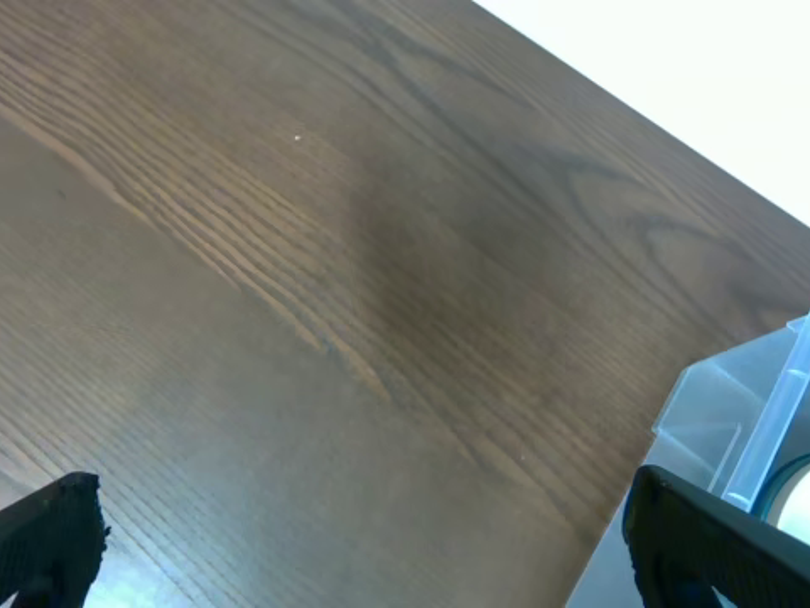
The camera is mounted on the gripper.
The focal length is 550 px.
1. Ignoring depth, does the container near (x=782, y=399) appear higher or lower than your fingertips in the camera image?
higher
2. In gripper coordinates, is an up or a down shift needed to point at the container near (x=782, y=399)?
down
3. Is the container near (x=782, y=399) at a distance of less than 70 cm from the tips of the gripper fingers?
yes
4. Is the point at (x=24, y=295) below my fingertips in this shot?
no
